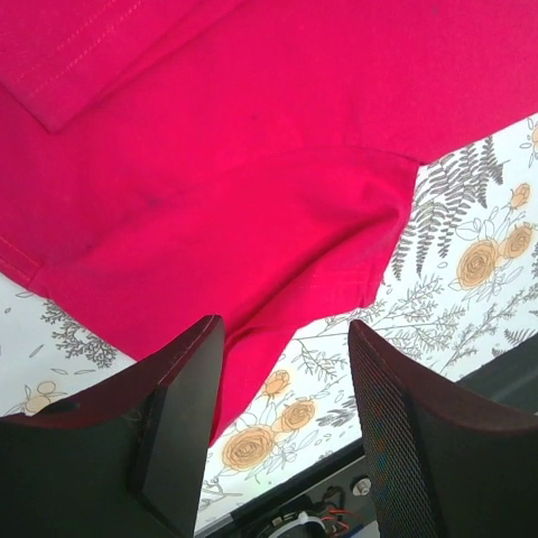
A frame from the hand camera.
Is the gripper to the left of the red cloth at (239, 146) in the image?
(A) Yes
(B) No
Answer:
(B) No
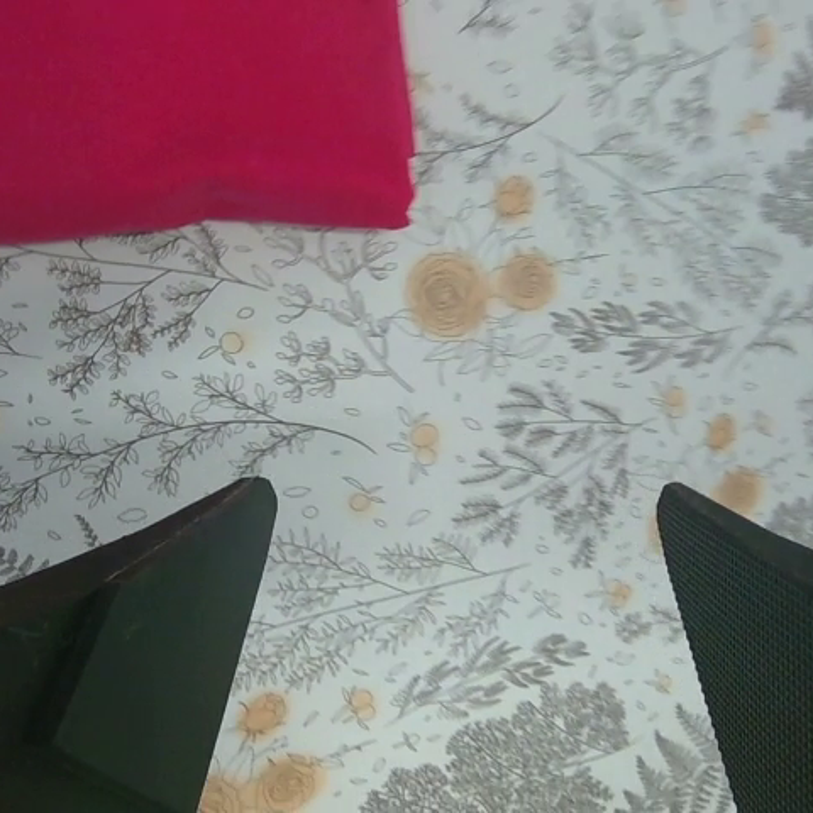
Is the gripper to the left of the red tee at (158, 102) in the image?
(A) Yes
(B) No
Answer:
(B) No
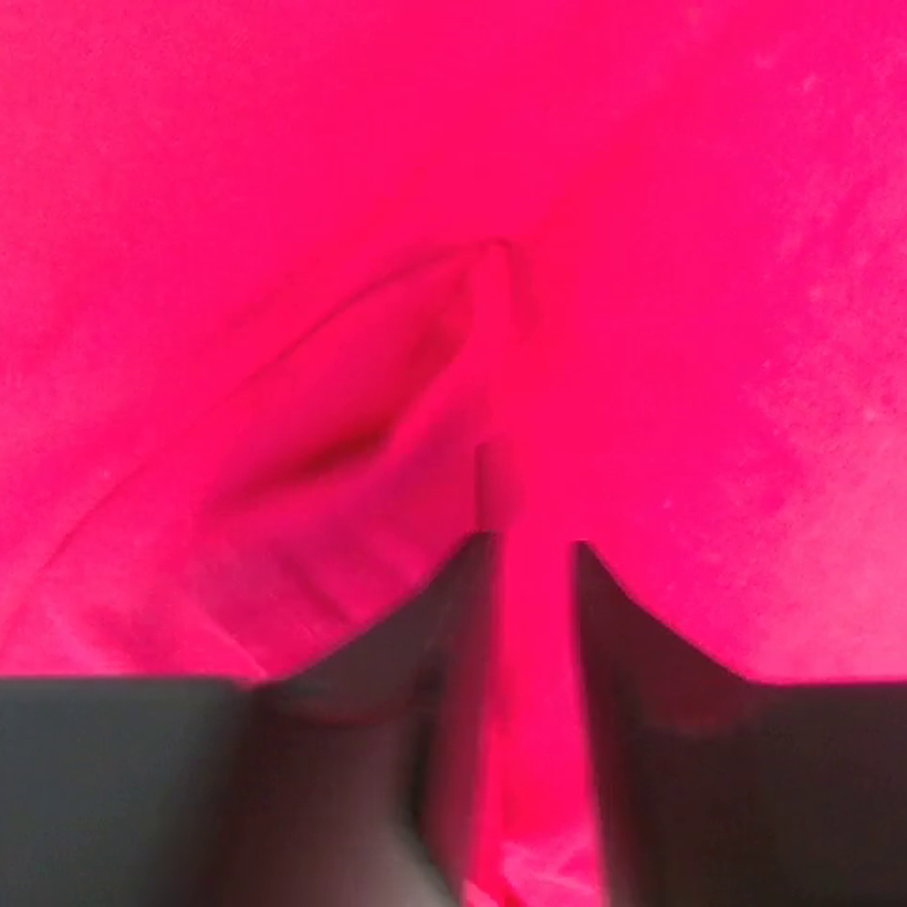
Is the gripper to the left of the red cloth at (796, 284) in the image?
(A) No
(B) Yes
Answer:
(B) Yes
